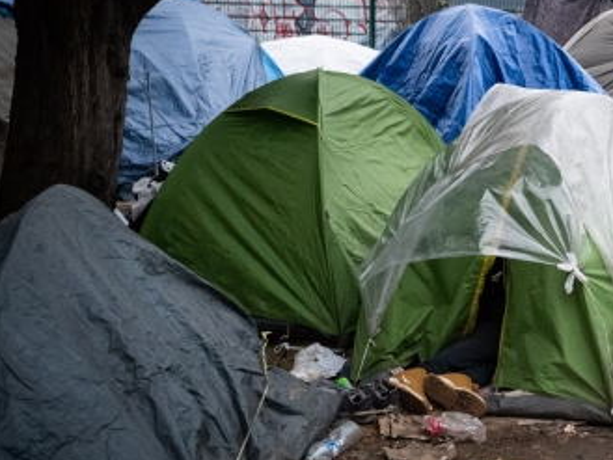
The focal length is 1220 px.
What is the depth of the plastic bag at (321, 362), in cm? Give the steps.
Endpoints: (293, 361), (346, 361)
Physical size ≈ 31.6 cm
Apparent size = 346 − 293 = 53 px
Depth = focal length × physical size / apparent size = 1220 × 31.6 / 53 = 727.4 cm
